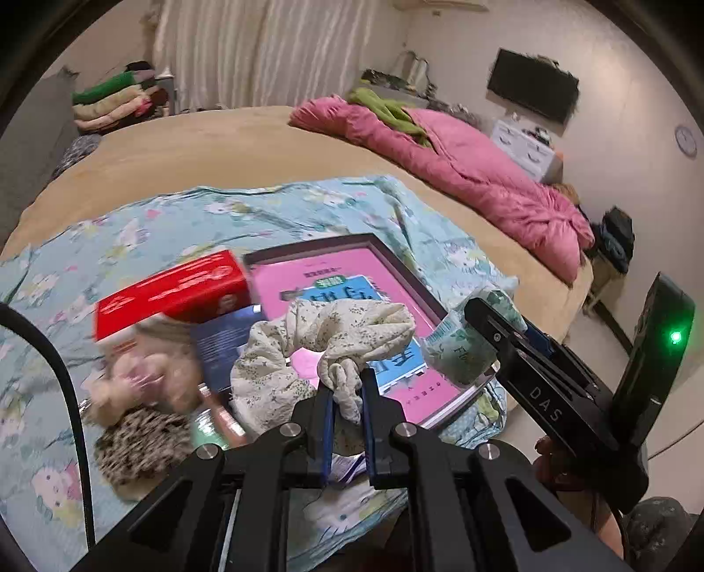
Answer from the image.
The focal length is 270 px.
Prompt: Estimate the distance from the camera to pixel (523, 477). Give it in cm.
Response: Approx. 5.0 centimetres

Prompt: Estimate the distance from the camera to pixel (544, 482). Give it in cm.
Response: Approx. 11.3 centimetres

Prompt: Estimate the distance from the camera to pixel (539, 127). Give it in cm.
Response: Approx. 143.8 centimetres

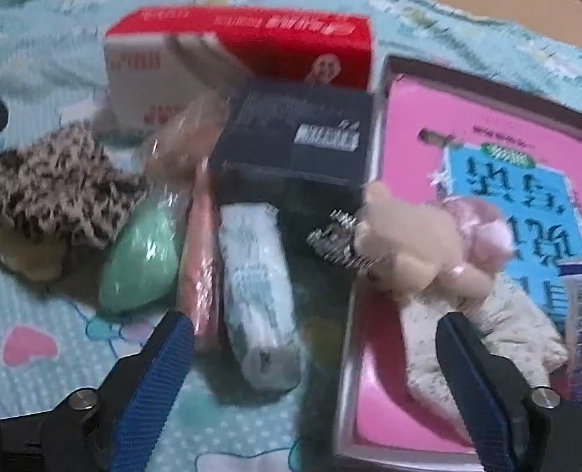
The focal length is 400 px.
Prompt: Estimate the distance from the camera to pixel (306, 259). Give it in cm.
Response: Approx. 23.1 centimetres

Prompt: Estimate the distance from the camera to pixel (161, 345). Give it in cm.
Response: Approx. 10.0 centimetres

Prompt: Estimate the distance from the camera to pixel (579, 325). Give it in cm.
Response: Approx. 16.3 centimetres

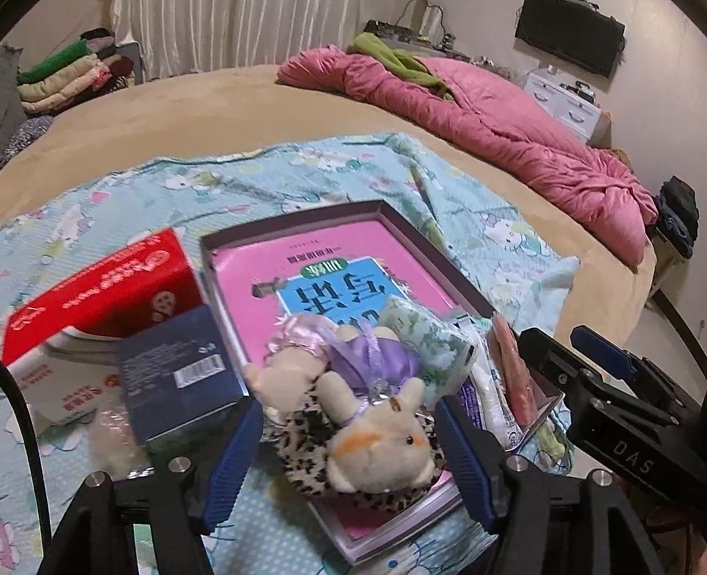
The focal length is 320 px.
Prompt: Estimate the distance from the camera to pixel (520, 316). Give it in cm.
Response: Approx. 30.8 centimetres

Prompt: Estimate the distance from the camera to pixel (429, 217). Give it in cm.
Response: Approx. 38.3 centimetres

Prompt: Estimate the distance from the camera to pixel (178, 383). Give it in cm.
Response: Approx. 15.3 centimetres

